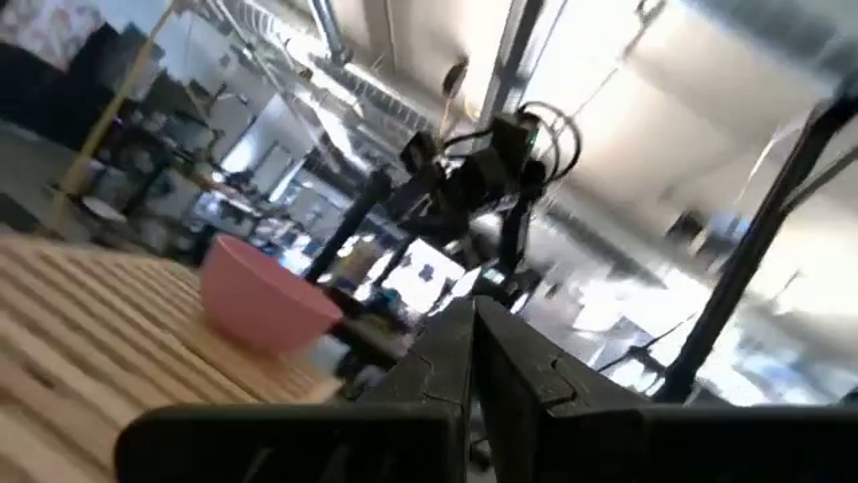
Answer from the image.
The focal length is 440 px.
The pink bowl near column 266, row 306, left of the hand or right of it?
For the pink bowl near column 266, row 306, it's left.
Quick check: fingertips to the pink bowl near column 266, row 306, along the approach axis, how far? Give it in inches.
That'd be 9.9 inches.
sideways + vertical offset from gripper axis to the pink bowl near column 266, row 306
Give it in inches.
It's 6.3 inches left and 5.1 inches down in the gripper's frame.
